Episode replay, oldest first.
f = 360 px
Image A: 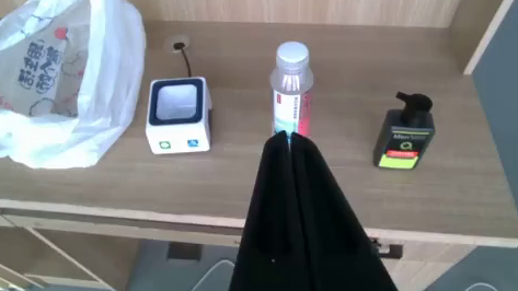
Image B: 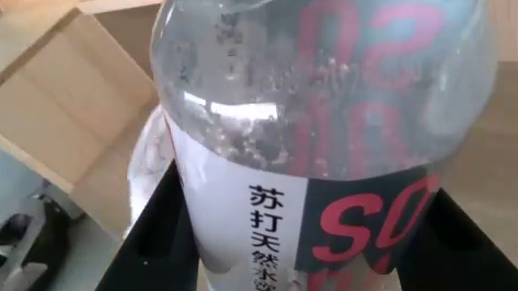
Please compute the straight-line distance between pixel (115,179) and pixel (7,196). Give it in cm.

210.8

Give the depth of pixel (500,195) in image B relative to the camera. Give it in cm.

37.2

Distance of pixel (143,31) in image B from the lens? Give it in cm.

85.0

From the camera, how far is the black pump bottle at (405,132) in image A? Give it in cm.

50.8

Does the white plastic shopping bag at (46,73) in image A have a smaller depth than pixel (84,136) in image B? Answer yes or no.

yes

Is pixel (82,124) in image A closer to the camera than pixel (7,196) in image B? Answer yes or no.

yes

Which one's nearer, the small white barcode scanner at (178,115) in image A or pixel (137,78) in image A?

small white barcode scanner at (178,115) in image A

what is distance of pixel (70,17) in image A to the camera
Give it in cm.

62.6

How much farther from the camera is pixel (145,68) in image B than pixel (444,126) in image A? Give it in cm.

21.3

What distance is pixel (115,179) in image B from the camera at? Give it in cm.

72.2

